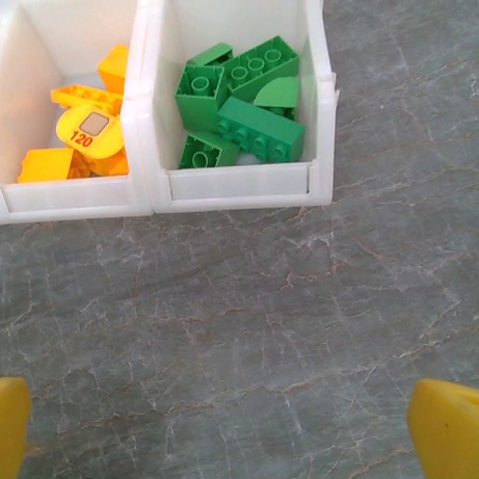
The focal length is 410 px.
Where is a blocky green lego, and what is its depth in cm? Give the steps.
Pixel: (264, 134)
Endpoints: (218, 117), (301, 150)
Size in the image = √((301 − 218)² + (150 − 117)²) = 89 px
Actual size ≈ 6.6 cm
Distance = focal length × actual size ÷ size in the image = 410 × 6.6 ÷ 89 = 30.4 cm
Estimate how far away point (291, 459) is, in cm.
23.1
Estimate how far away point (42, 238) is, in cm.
31.9
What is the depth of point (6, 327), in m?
0.29
